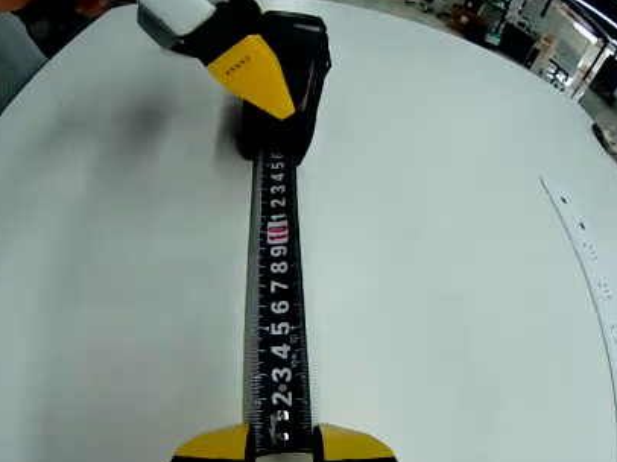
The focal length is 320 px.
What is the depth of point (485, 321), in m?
0.166
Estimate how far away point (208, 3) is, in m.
0.098
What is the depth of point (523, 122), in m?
0.313
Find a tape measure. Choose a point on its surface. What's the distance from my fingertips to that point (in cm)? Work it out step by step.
Where the fingertips would meet: at (296, 422), depth ≈ 12.5 cm
Tape measure: at (278, 339), depth ≈ 12.9 cm
Ahead = object depth − fingertip depth = 12.9 − 12.5 = 0.4 cm
Right of the fingertips ≈ -0.7 cm
Down from the fingertips ≈ -3.6 cm
Distance = √(ahead² + right² + down²) = √(0.4² + (-0.7)² + (-3.6)²) = 3.7 cm
